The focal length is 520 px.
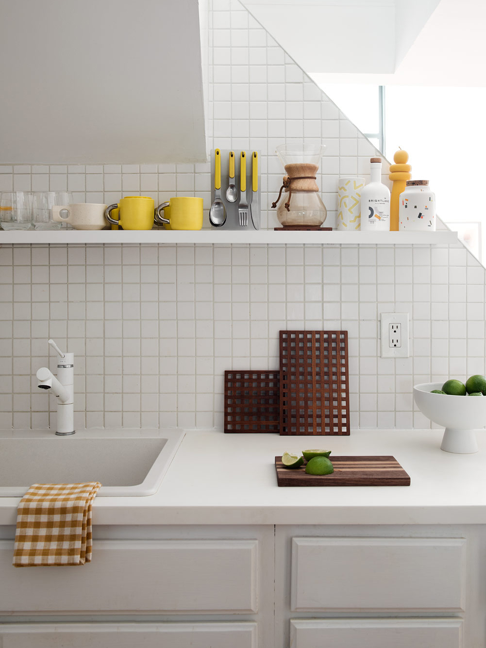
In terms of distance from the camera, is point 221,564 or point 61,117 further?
point 61,117

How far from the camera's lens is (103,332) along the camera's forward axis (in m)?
1.59

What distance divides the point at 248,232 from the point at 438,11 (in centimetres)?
148

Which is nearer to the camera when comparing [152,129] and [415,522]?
[415,522]

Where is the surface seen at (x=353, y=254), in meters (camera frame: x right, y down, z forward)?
(0.34, -0.21, 1.60)

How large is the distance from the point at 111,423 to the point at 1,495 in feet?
1.77

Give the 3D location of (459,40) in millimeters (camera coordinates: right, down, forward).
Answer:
(957, -1258, 2324)

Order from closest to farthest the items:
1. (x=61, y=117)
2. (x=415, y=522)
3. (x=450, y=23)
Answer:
(x=415, y=522), (x=61, y=117), (x=450, y=23)

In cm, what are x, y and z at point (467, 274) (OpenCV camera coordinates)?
(69, -15, 160)

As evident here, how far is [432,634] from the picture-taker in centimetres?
104

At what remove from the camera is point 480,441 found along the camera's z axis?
4.85 feet

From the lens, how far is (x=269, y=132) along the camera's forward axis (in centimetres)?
158

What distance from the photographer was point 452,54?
99.3 inches

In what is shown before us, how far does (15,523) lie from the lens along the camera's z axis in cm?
103

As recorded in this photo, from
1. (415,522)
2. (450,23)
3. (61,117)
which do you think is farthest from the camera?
(450,23)

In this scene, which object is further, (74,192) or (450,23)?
(450,23)

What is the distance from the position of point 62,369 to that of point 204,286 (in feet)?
1.56

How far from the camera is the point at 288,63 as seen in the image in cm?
157

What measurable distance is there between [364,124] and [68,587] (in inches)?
150

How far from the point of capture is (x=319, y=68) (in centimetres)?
314

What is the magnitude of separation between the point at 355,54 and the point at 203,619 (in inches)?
123

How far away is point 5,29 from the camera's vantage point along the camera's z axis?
1136mm

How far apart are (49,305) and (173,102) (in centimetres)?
70
